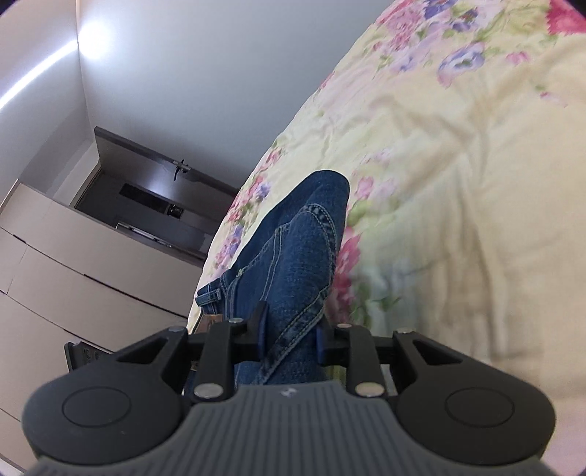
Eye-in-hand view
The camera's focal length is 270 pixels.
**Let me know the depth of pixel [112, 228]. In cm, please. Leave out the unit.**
176

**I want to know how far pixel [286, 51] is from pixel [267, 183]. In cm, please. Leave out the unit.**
128

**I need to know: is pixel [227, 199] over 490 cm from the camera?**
no

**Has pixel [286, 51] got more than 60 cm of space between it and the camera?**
yes

